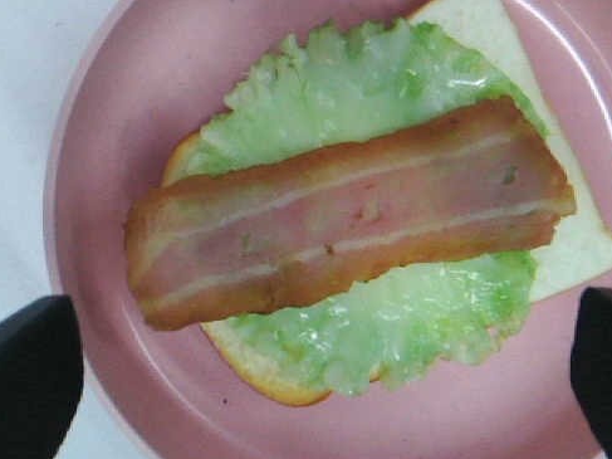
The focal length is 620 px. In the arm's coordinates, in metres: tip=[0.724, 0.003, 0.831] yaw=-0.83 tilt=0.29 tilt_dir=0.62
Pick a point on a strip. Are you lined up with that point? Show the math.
Strip: at (263, 238)
Where the gripper would land: (316, 278)
Error right in the picture ≈ -0.014 m
Error up in the picture ≈ 0.010 m
Picture right, in the arm's axes = (cos(yaw), sin(yaw)) = (cos(-0.83), sin(-0.83)) = (0.675, -0.738)
Picture up, in the arm's axes = (-sin(yaw), cos(yaw)) = (0.738, 0.675)
Move = error right * picture right + error up * picture up = -0.014 * (0.675, -0.738) + 0.010 * (0.738, 0.675) = (-0.002, 0.017) m
New position = tip + move = (0.724, 0.003) + (-0.002, 0.017) = (0.722, 0.020) m
Distance to move = sqrt((-0.002)^2 + 0.017^2) = 0.017 m
Lined up (within 0.02 m)? 0.017 < 0.02, so yes
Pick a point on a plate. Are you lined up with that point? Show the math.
Plate: at (495, 431)
Where the gripper would land: (316, 278)
Error right in the picture ≈ 0.067 m
Error up in the picture ≈ -0.066 m
Picture right, in the arm's axes = (cos(yaw), sin(yaw)) = (cos(-0.83), sin(-0.83)) = (0.675, -0.738)
Picture up, in the arm's axes = (-sin(yaw), cos(yaw)) = (0.738, 0.675)
Move = error right * picture right + error up * picture up = 0.067 * (0.675, -0.738) + (-0.066) * (0.738, 0.675) = (-0.003, -0.094) m
New position = tip + move = (0.724, 0.003) + (-0.003, -0.094) = (0.721, -0.091) m
Distance to move = sqrt((-0.003)^2 + (-0.094)^2) = 0.094 m
Lined up (within 0.02 m)? 0.094 >= 0.02, so no
